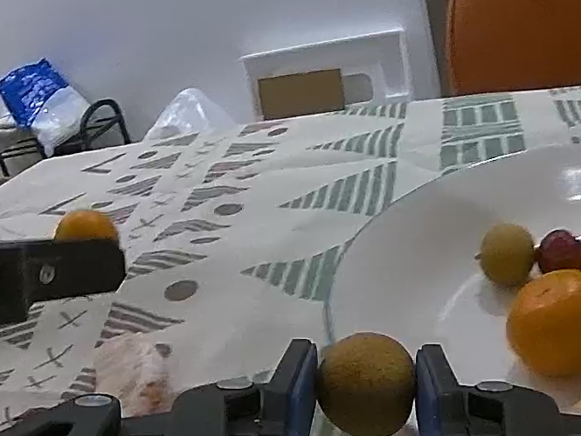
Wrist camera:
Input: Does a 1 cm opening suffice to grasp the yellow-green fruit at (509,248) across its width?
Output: no
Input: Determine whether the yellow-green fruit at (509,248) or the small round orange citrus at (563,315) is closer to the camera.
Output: small round orange citrus
